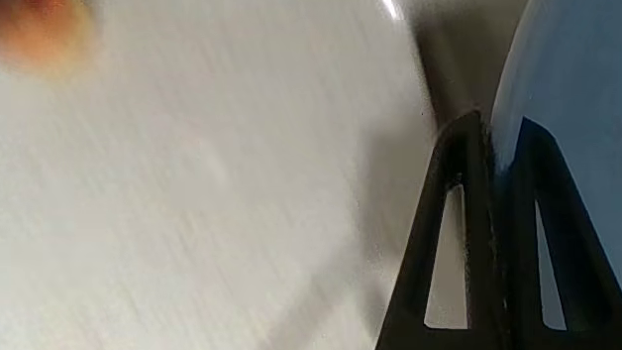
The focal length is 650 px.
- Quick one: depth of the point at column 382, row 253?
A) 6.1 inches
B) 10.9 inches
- B
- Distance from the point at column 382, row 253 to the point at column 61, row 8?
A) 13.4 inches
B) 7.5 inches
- B
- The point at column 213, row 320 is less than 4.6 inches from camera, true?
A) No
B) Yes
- A
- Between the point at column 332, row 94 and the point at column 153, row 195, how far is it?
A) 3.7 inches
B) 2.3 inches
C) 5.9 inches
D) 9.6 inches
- A
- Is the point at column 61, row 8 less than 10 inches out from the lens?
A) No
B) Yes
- A
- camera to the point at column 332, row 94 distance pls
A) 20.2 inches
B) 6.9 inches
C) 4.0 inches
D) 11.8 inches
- D
